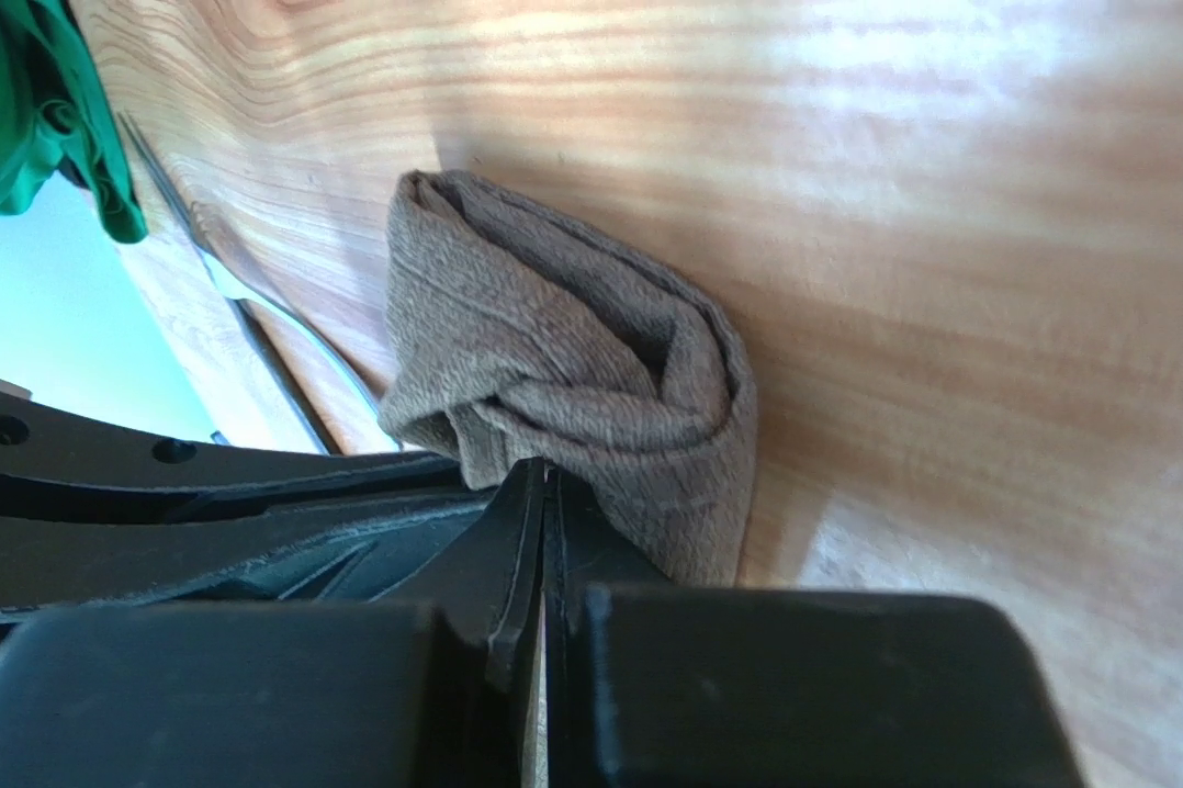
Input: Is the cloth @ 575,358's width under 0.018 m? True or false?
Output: False
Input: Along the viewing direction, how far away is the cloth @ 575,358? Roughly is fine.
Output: 0.11 m
